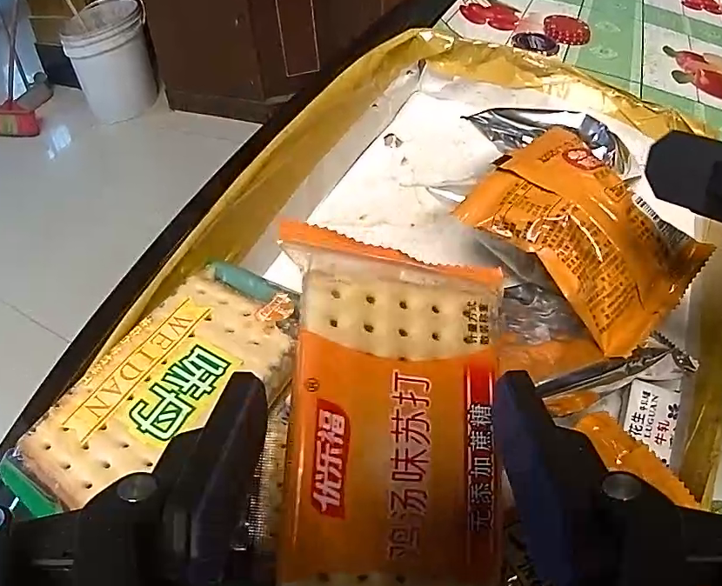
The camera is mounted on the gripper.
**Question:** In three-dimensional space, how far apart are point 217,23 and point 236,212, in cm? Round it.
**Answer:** about 141 cm

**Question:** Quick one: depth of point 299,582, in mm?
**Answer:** about 104 mm

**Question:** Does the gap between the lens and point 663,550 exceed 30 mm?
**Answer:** yep

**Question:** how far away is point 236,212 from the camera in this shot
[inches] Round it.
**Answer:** about 8 in

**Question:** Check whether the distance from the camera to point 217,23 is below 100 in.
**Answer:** yep

